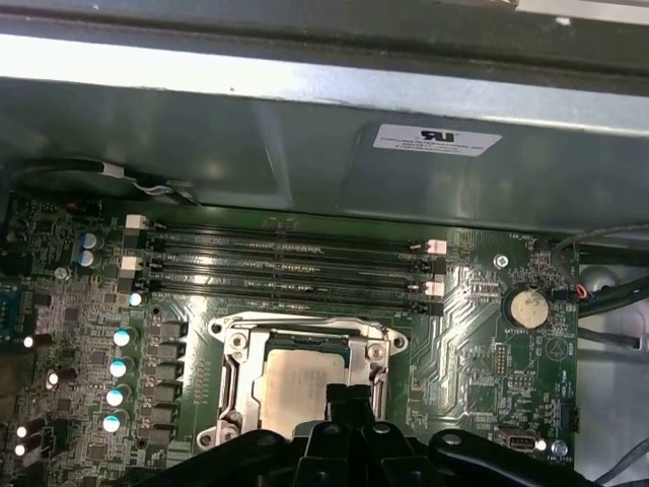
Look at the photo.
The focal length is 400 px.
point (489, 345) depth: 21 cm
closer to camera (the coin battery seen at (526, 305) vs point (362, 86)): Point (362, 86)
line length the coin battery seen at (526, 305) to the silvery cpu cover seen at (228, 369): 16 cm
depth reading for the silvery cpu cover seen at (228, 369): 20 cm
